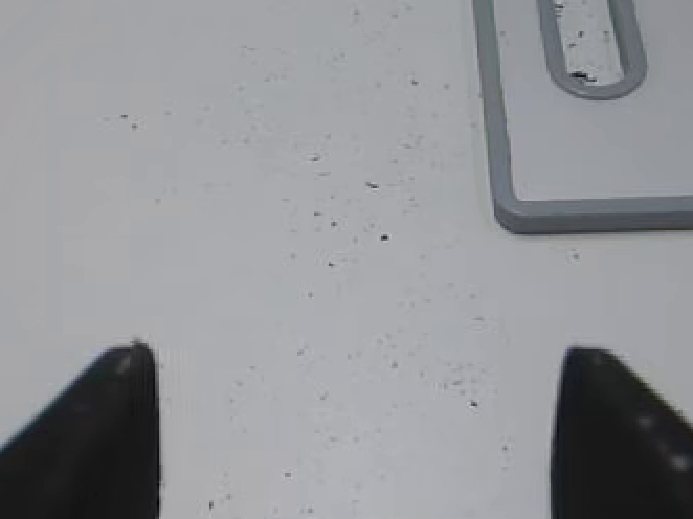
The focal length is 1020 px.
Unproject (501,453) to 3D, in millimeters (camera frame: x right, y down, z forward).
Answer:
(51, 63, 346)

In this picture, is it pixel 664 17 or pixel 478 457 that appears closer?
pixel 478 457

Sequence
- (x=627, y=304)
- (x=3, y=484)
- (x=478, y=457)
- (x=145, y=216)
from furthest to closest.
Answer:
(x=145, y=216) > (x=627, y=304) > (x=478, y=457) > (x=3, y=484)

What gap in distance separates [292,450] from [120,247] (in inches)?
4.27

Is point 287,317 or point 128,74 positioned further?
point 128,74

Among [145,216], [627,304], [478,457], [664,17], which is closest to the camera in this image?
[478,457]

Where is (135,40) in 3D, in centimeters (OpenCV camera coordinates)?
(-9.6, -9.9, 46.0)

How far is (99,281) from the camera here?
0.393 m

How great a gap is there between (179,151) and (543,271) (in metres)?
0.156

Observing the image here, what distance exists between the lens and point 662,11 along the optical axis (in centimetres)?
43.6

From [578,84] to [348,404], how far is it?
0.540 ft

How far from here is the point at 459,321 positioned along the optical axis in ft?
1.221

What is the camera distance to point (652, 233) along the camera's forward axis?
15.17 inches

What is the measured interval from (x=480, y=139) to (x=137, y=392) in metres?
0.323

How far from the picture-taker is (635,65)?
0.420 m

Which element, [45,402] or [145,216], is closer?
[45,402]

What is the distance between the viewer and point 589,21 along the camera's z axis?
442 mm

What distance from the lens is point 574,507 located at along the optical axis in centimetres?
11.4

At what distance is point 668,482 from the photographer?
0.090 metres

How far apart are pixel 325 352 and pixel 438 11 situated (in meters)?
0.174

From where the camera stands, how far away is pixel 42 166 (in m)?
0.424

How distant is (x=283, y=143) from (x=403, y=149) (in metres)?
0.050

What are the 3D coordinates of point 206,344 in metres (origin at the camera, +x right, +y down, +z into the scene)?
(-0.051, 0.030, 0.375)
